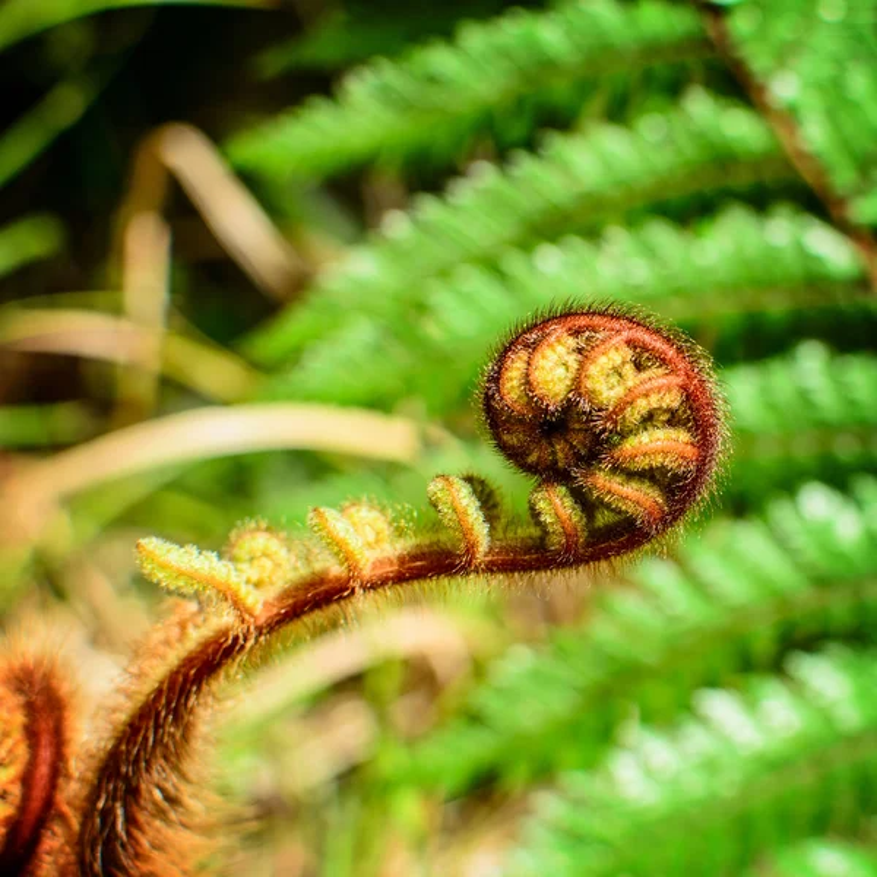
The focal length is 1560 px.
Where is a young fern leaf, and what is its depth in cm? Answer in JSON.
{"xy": [545, 424], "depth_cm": 25.6}
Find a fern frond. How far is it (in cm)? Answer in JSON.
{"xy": [578, 271], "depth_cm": 41.4}
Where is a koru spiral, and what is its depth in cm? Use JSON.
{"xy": [605, 424], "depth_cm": 25.0}
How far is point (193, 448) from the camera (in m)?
0.504
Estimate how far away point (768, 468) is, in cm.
41.8
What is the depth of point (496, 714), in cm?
40.2
